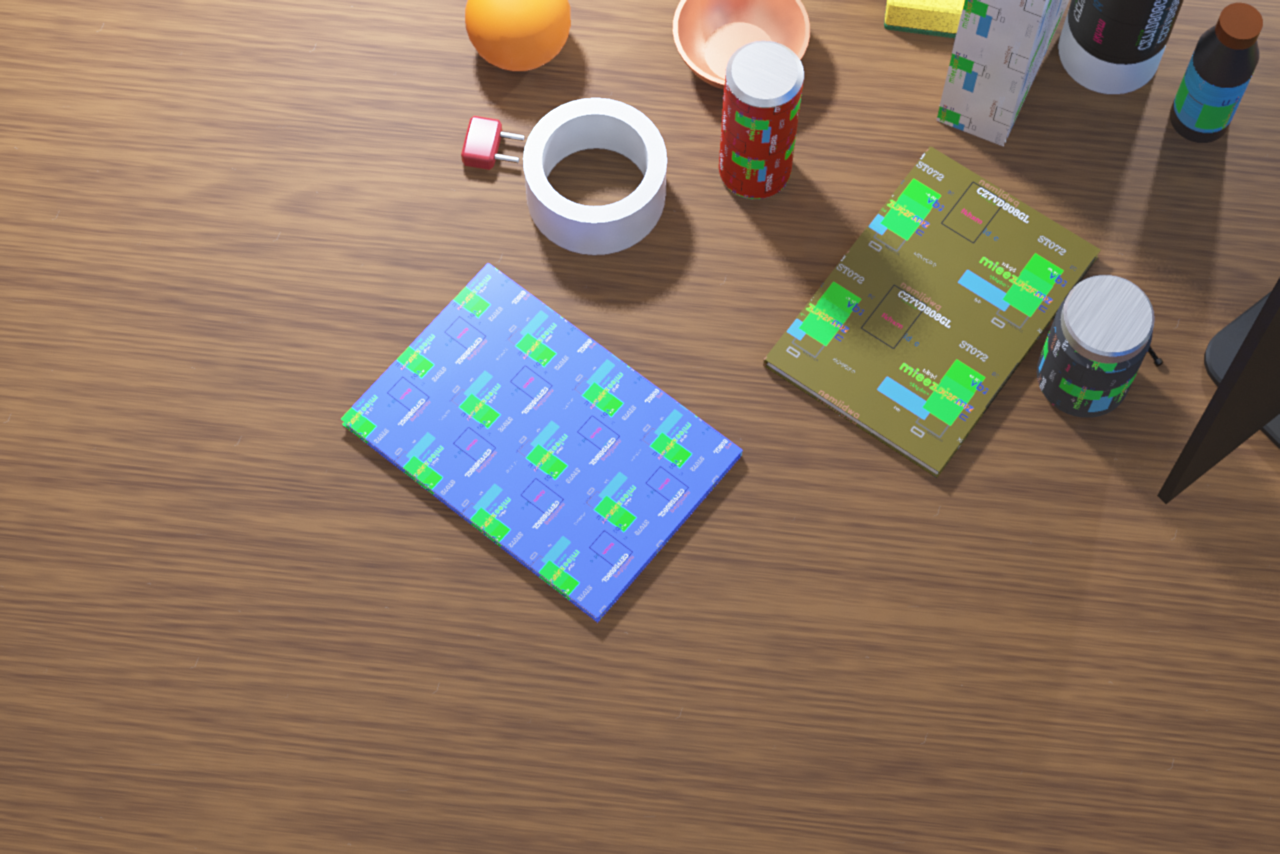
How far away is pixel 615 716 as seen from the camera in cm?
151.8

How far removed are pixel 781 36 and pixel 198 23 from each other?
17.21 inches

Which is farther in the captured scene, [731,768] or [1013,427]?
[1013,427]

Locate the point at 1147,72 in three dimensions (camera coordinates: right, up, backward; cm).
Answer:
(37.3, 26.1, -169.9)

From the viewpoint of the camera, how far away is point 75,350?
1.62m

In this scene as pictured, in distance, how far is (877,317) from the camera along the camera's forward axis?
1.62m

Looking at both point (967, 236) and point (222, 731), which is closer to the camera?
point (222, 731)

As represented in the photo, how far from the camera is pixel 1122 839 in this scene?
1487 mm

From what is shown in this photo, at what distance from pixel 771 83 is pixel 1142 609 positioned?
1.420ft

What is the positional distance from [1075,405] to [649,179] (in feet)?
1.10

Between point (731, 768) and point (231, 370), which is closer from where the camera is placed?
point (731, 768)

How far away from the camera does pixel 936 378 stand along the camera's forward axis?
1606 millimetres

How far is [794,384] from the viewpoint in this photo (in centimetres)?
161.5

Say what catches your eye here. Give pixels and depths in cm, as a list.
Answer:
- jar (1095, 346): 151.7 cm

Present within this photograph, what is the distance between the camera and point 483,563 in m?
1.56

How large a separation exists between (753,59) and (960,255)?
213 mm

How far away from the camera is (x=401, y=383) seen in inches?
63.12

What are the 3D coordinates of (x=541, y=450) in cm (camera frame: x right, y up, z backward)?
(-6.8, -1.6, -158.3)
